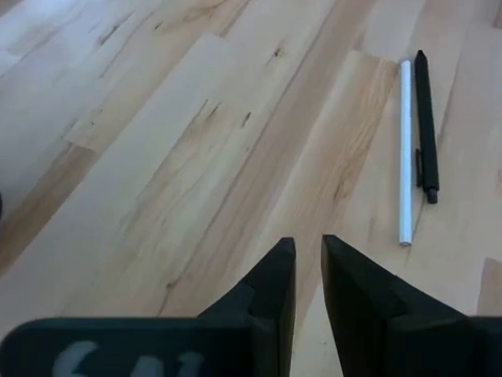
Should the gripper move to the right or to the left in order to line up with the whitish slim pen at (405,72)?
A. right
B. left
A
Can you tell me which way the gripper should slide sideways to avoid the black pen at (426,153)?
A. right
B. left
B
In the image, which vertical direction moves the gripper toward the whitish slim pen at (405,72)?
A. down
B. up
B
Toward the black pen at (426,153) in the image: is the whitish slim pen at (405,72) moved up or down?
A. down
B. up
A
